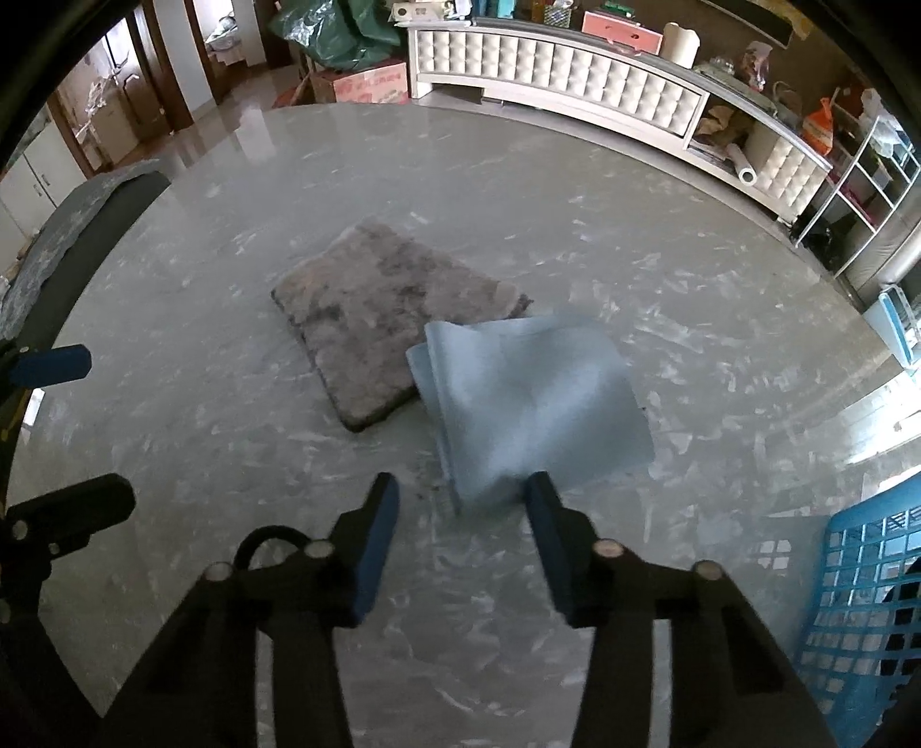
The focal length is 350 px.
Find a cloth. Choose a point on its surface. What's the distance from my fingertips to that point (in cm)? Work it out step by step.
Where the fingertips would meet: at (466, 490), depth ≈ 12.9 cm
Cloth: at (519, 398), depth ≈ 14.0 cm
Forward = object depth - fingertip depth = 14.0 - 12.9 = 1.1 cm
Right of the fingertips ≈ 2.1 cm
Down from the fingertips ≈ -3.4 cm
Straight-line distance = √(forward² + right² + down²) = √(1.1² + 2.1² + (-3.4)²) = 4.1 cm
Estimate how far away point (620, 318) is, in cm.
16.2
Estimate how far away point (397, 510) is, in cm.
11.1
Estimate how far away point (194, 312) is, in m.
0.16
